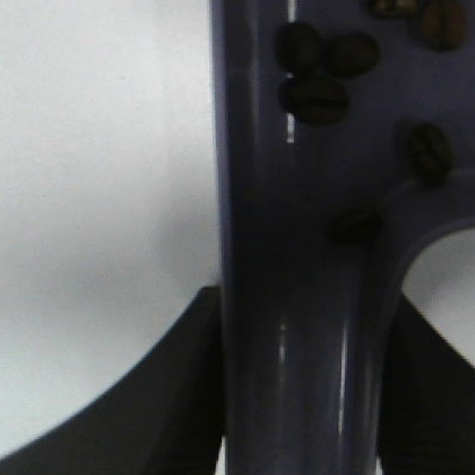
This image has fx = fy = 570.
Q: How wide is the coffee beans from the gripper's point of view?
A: The physical width of the coffee beans comes out to 0.5 inches.
